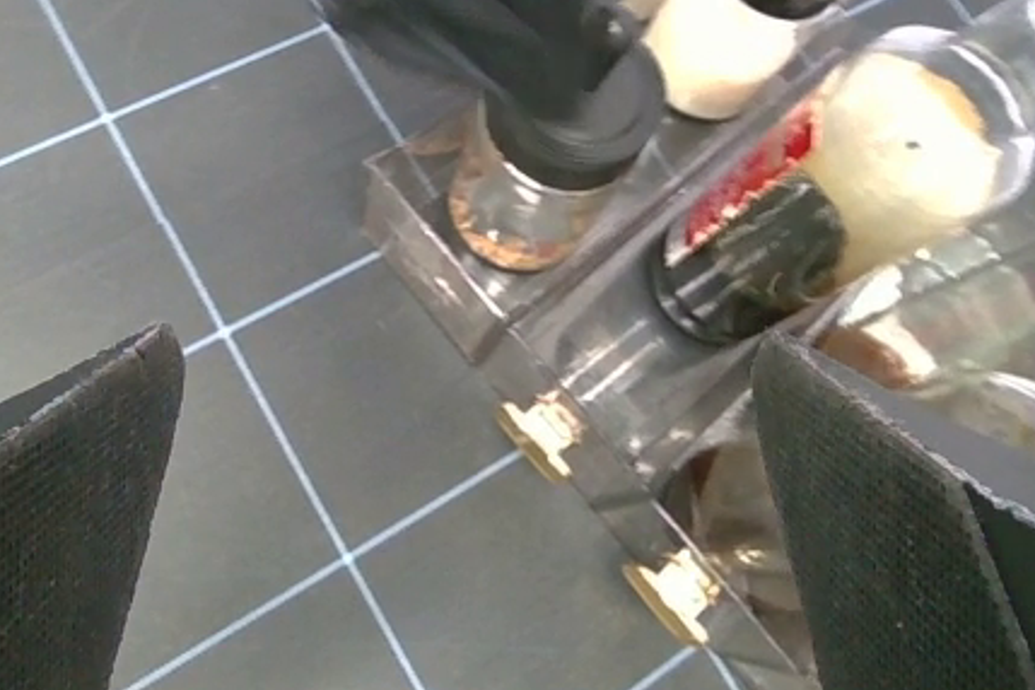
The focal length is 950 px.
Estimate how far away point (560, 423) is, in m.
0.364
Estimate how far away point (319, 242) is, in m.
0.411
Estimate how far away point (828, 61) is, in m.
0.491
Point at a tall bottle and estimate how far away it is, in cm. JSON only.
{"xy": [915, 141], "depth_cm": 27.7}
